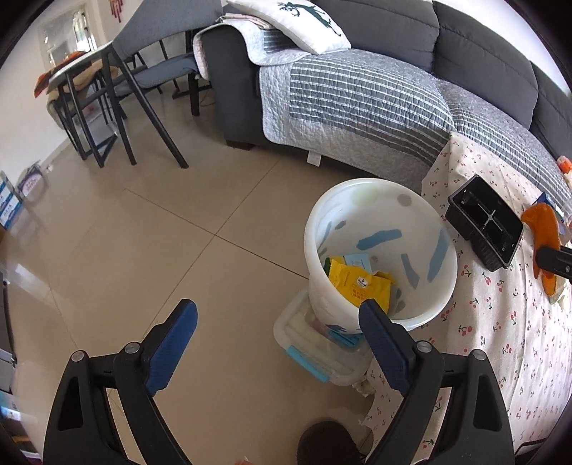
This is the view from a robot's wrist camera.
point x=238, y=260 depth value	564 mm
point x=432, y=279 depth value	229 mm
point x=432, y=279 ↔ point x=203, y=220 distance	602 mm
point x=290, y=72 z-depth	463 mm
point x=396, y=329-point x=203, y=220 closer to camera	point x=396, y=329
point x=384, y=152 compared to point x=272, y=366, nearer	point x=272, y=366
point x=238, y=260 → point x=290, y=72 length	535 mm
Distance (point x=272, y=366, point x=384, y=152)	598 mm
